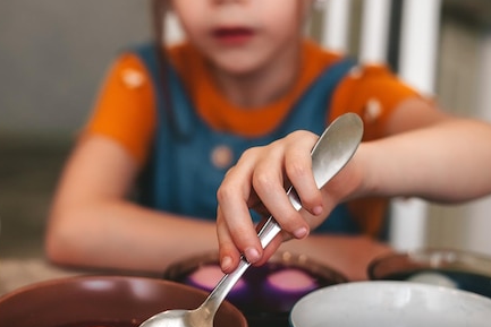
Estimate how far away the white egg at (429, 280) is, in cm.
68.2
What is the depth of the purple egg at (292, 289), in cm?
63.4
